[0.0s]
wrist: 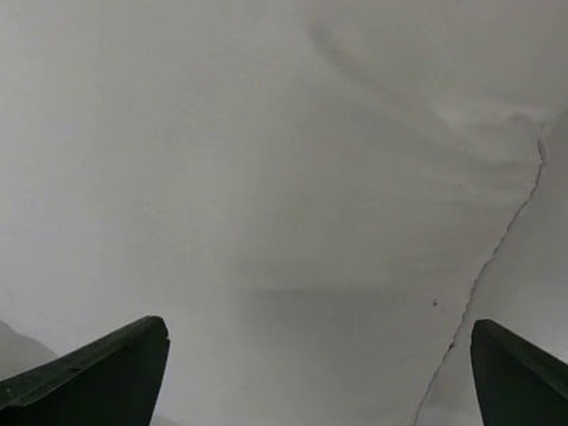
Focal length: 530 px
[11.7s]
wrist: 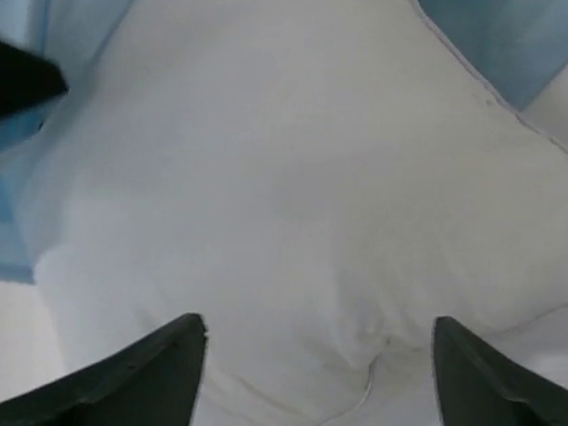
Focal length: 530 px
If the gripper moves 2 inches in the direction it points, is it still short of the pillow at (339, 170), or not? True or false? True.
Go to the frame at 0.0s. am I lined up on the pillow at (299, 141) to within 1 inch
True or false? True.
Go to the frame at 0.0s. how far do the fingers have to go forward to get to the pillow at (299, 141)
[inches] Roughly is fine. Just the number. 3
